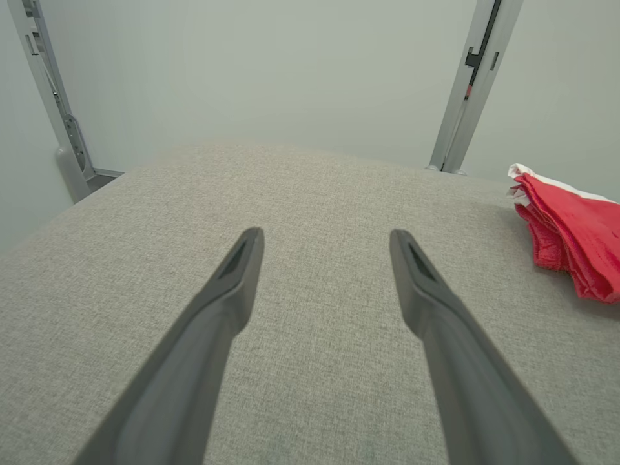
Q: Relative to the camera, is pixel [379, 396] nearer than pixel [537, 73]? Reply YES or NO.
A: YES
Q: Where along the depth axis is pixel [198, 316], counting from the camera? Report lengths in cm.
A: 7.2
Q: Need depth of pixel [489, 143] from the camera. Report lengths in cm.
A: 70.5
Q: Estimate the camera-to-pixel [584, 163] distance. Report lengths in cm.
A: 68.1
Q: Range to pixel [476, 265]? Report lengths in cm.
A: 27.5
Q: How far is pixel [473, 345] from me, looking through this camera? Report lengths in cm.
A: 6.6
